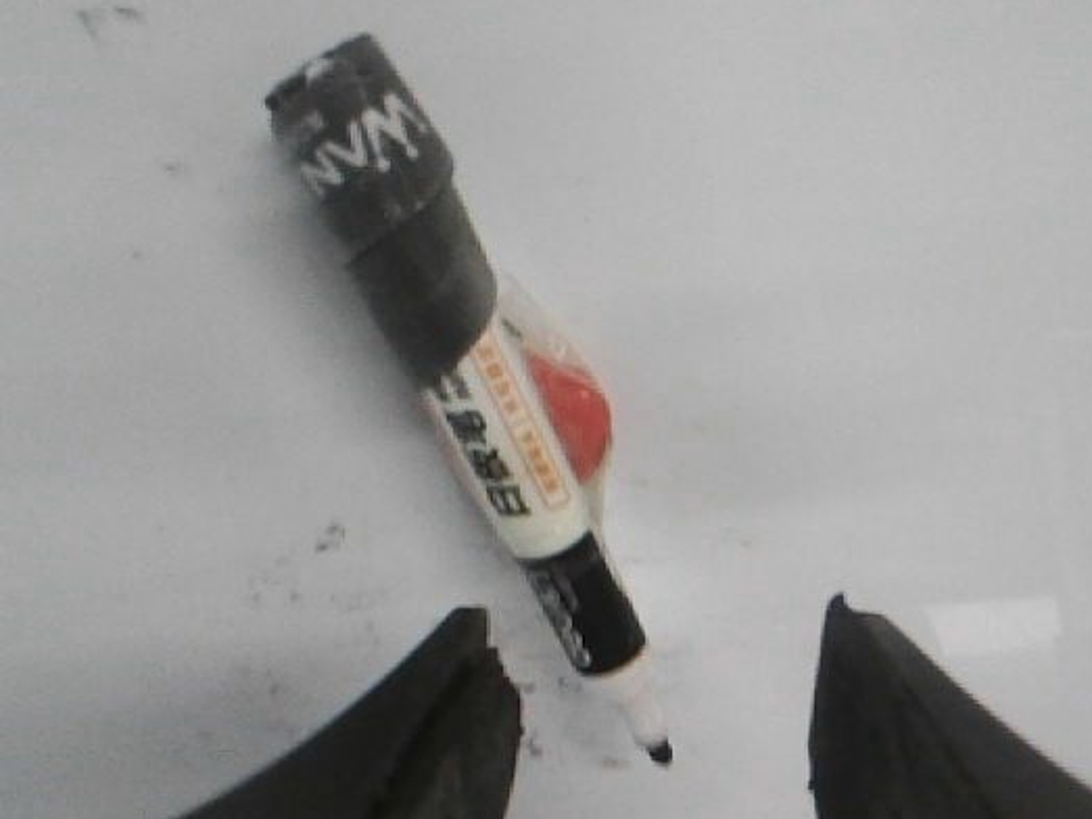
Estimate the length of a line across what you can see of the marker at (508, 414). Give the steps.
Physical size ≈ 11.6 cm
Opposite edges: (316, 59), (651, 678)
Apparent size = sqrt((651 - 316)^2 + (678 - 59)^2) = 704 px
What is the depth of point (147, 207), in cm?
16.4
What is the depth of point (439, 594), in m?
0.203
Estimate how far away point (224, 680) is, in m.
0.210
